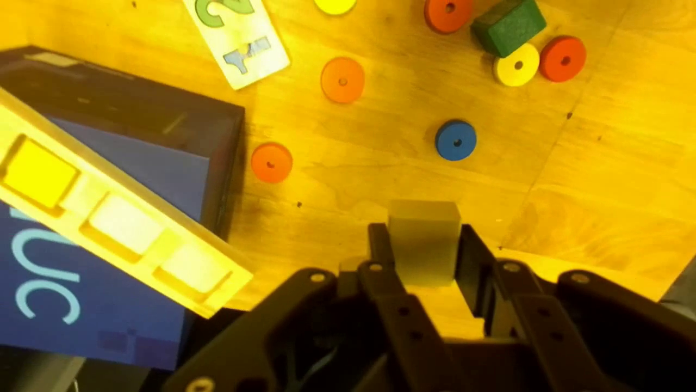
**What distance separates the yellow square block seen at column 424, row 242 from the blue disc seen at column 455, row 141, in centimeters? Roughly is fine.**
23 centimeters

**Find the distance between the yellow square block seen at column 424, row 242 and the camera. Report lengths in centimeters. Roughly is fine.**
16 centimeters

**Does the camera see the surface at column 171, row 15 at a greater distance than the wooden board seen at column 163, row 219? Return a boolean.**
true

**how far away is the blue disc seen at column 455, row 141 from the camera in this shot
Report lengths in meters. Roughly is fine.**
0.37 meters

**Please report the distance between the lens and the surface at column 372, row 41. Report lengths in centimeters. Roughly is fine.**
33 centimeters

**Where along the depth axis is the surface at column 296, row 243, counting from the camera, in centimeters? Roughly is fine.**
42 centimeters

